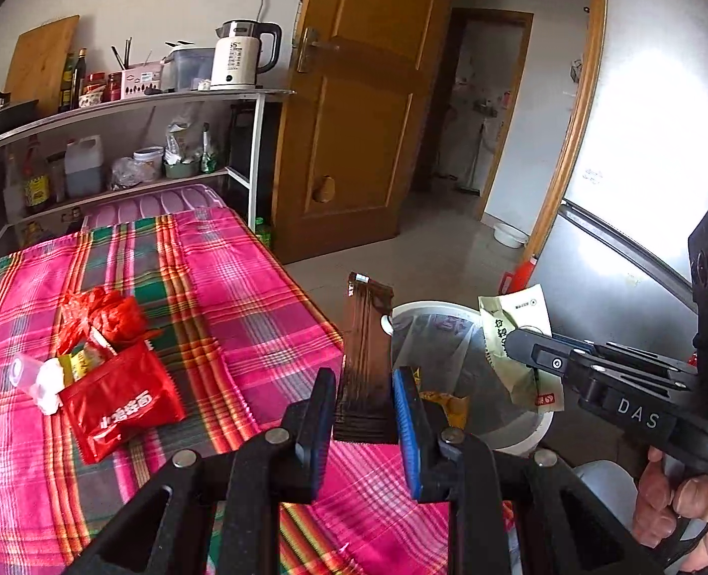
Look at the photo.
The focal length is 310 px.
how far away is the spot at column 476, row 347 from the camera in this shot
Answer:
429 mm
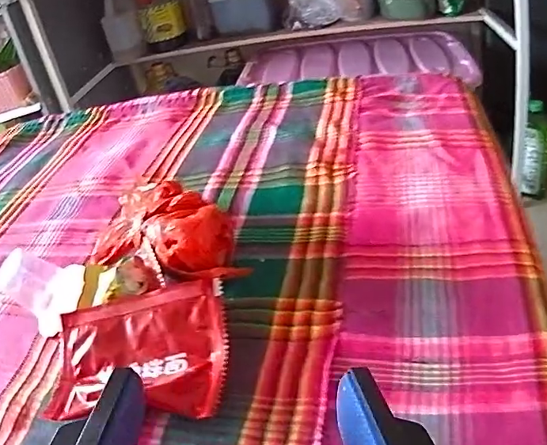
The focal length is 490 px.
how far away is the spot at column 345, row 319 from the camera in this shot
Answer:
232 mm
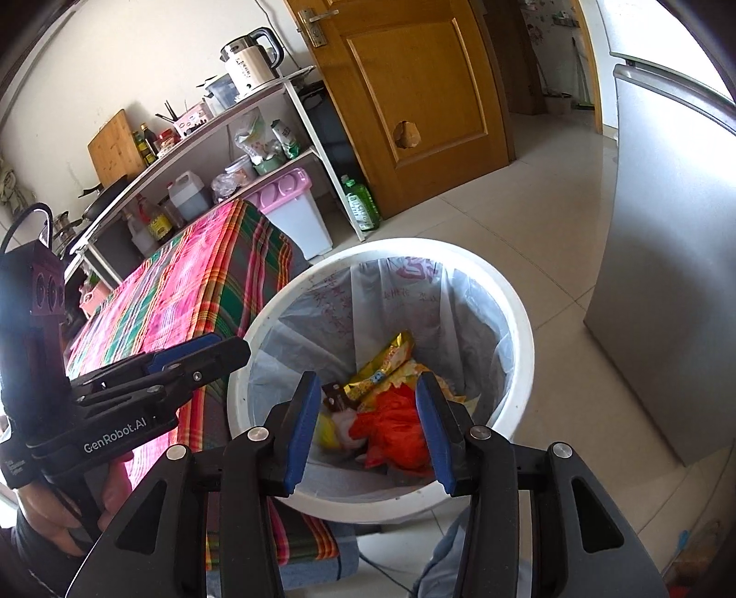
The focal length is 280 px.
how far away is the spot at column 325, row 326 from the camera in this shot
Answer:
313 mm
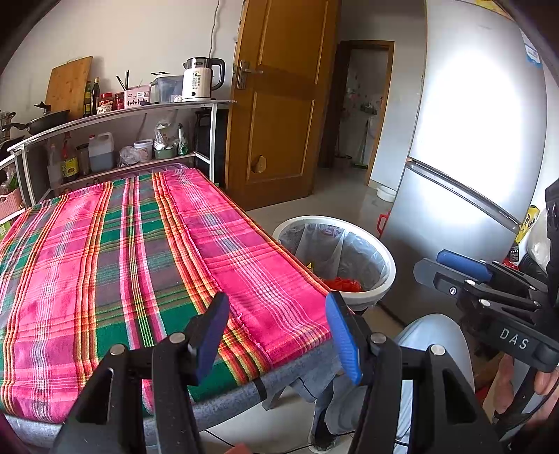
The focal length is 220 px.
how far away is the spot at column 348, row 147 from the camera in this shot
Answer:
3186 mm
